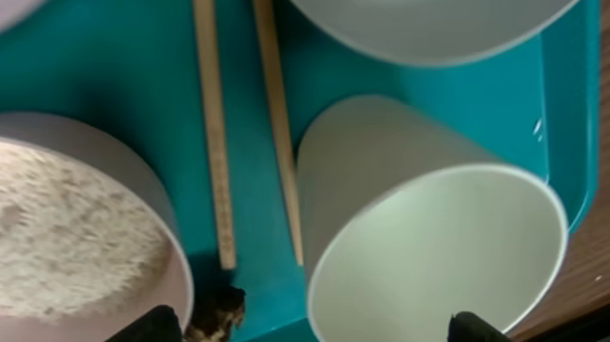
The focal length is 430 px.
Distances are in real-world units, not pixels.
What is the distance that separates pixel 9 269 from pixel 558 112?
24.5 centimetres

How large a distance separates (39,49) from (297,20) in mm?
93

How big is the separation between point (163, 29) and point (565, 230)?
5.80 inches

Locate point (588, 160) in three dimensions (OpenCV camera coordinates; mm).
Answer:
(133, -5, 199)

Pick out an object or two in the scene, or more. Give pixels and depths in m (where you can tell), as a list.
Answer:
- brown food scrap [212,321]: 0.197 m
- small white cup [422,254]
- teal tray [128,55]: 0.160 m
- wooden chopsticks [208,108]: 0.171 m

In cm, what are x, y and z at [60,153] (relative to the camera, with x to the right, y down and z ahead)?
(-6.9, -0.5, 12.4)

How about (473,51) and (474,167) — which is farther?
(473,51)

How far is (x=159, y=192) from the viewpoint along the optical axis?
0.533 ft

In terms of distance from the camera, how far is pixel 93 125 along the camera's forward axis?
171 millimetres

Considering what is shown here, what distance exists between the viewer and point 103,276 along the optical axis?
18.1 cm

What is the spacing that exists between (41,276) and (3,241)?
0.02 metres

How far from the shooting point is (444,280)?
0.16 m

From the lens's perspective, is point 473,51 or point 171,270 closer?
point 473,51

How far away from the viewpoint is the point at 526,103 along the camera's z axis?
0.20 m

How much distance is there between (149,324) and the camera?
8.2cm

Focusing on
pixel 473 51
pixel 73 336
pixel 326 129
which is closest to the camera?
pixel 473 51

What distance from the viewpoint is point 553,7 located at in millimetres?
131

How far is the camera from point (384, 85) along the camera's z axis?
182 millimetres
